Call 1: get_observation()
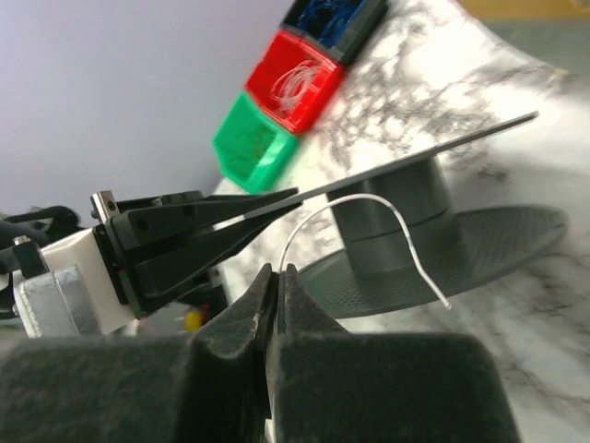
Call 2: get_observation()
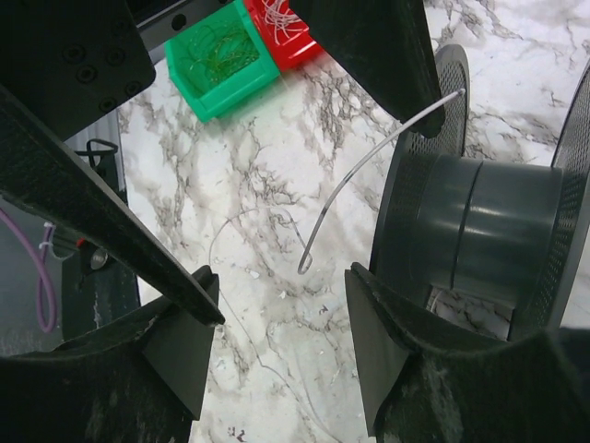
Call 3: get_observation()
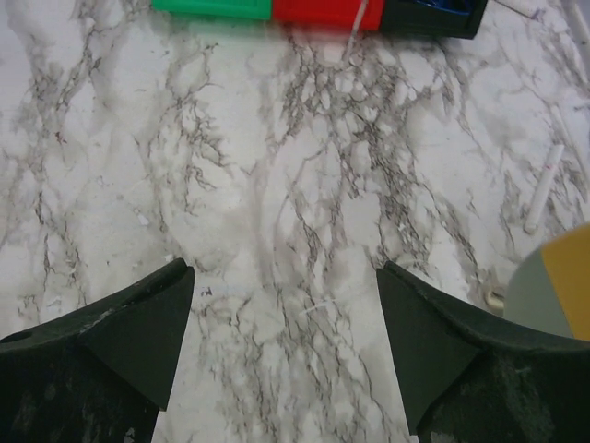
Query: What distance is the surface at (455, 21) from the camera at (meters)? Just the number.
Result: 0.408
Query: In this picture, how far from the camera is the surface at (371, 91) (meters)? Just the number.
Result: 0.408
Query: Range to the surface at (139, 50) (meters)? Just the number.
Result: 0.375
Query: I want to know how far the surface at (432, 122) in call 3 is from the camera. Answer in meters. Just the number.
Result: 0.408
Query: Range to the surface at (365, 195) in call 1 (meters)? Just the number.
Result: 0.226
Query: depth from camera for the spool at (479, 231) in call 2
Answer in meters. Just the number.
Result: 0.178
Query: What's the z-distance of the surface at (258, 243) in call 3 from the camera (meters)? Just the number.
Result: 0.333
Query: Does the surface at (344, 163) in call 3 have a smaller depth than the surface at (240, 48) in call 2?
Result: yes
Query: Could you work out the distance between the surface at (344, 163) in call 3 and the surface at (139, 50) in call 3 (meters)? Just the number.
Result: 0.244
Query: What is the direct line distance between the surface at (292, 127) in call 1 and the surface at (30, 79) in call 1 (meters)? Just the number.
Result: 0.500
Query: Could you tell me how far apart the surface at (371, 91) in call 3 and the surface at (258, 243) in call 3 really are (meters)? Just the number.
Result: 0.220
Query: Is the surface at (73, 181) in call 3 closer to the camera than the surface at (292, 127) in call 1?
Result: yes
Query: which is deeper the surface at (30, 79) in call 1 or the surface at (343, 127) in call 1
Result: surface at (30, 79) in call 1
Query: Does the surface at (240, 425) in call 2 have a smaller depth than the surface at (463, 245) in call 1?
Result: no
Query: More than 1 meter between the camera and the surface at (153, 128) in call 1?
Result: no
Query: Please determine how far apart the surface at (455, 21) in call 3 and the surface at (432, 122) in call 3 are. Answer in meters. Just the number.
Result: 0.120
